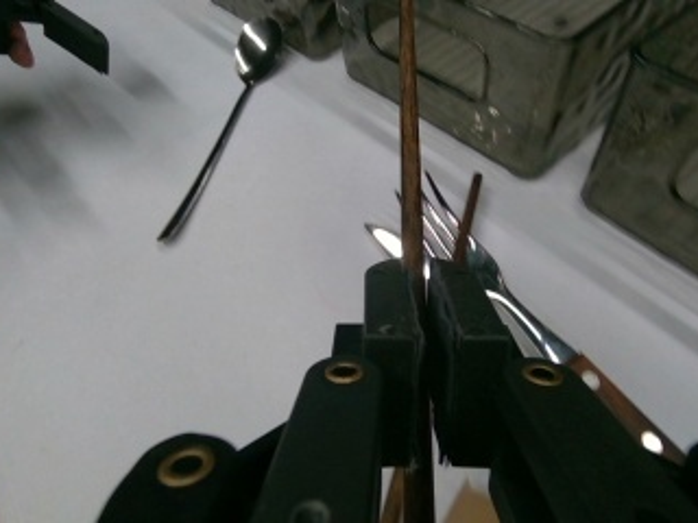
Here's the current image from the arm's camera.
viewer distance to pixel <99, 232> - 26.5 cm
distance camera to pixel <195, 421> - 19.2 cm
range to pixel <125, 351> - 21.7 cm
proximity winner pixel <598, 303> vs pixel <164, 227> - Pixel <598, 303>
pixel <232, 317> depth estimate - 21.8 cm
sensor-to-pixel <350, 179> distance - 25.4 cm
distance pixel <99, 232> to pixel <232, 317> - 10.5 cm
